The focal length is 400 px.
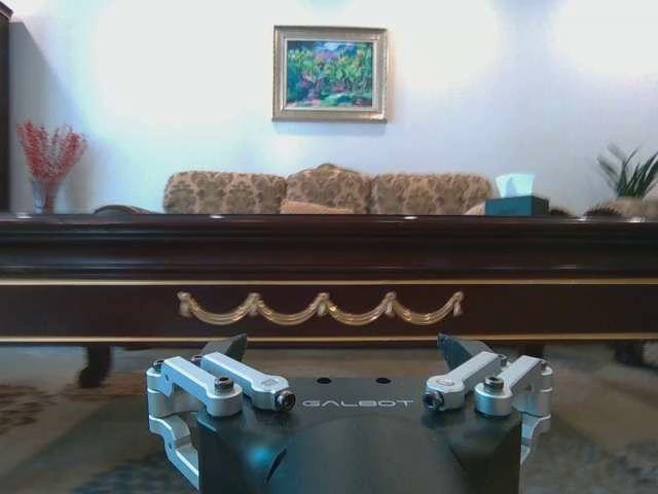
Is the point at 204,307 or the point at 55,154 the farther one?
the point at 55,154

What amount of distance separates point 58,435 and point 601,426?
1389 millimetres

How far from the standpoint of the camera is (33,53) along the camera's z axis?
109.59 inches

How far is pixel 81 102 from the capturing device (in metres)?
2.79

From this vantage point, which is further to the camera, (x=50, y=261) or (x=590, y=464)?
(x=590, y=464)

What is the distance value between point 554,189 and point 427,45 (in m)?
1.37

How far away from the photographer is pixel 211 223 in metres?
0.61

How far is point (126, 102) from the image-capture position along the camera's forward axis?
279.6 cm

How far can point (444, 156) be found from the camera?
2838 mm

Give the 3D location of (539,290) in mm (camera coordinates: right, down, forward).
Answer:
(355, 67, 662)

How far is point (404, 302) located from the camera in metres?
0.66

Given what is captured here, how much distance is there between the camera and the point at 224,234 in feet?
2.05

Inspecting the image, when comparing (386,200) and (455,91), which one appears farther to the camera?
(455,91)

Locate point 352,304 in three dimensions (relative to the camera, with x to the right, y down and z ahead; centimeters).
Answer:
(4.5, 8.7, 65.6)

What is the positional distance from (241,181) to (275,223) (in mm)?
2007

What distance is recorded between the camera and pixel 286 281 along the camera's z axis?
0.65 m

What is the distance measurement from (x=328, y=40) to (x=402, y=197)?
127.3 cm

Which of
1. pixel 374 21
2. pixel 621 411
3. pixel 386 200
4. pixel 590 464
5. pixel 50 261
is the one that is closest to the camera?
pixel 50 261

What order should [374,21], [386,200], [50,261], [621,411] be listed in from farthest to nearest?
[374,21] → [386,200] → [621,411] → [50,261]

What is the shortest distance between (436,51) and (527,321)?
2.71 metres

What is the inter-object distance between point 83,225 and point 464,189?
2.30 m

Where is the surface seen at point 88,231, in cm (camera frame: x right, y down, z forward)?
(-36.2, -3.0, 61.5)

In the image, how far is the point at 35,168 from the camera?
2.58 metres
